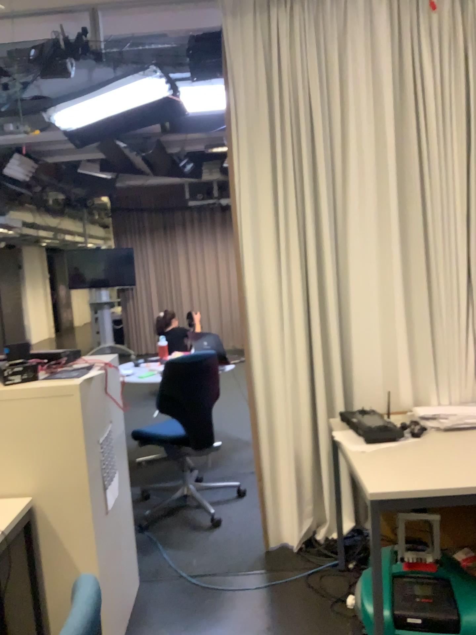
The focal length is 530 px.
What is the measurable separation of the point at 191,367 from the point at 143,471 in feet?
3.71

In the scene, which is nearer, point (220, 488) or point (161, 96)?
point (220, 488)

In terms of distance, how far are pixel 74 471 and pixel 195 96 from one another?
3.68 meters

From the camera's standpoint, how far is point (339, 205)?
261cm

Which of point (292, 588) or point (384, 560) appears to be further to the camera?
point (292, 588)

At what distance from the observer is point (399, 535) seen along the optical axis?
2.13 meters

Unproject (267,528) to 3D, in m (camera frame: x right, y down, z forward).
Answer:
(0.15, 1.12, 2.81)

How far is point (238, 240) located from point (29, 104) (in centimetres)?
133

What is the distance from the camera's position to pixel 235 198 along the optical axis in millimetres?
2578

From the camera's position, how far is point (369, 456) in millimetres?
1983

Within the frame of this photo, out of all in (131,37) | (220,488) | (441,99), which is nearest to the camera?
(441,99)

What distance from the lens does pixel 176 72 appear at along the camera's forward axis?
2.74m

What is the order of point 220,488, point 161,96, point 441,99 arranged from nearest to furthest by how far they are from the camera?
point 441,99, point 220,488, point 161,96

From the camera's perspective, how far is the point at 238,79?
2.51 meters

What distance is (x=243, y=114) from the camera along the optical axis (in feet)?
8.30

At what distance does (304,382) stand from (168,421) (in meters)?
0.98

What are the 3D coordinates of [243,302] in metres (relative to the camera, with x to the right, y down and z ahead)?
(0.02, -0.06, 2.61)

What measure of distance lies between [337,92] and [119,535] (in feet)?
7.34

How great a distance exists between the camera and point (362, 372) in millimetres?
2676

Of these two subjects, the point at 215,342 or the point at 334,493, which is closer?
the point at 334,493

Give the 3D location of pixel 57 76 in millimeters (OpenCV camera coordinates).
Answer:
(-947, -1241, 2766)

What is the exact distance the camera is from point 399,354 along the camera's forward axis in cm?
269

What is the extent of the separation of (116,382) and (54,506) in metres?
0.56
